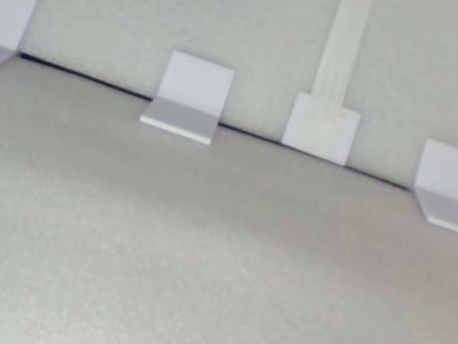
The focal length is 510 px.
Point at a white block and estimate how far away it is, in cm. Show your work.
Pixel: (182, 112)
Edge pixels: (160, 86), (222, 108)
Size in the image = sqrt((222 - 160)^2 + (108 - 86)^2) = 66 px
Actual size ≈ 7.5 cm
Depth = focal length * actual size / size in the image = 510 * 7.5 / 66 = 58.0 cm
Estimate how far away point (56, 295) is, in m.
0.352
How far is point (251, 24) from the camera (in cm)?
60.4
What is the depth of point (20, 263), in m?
0.364
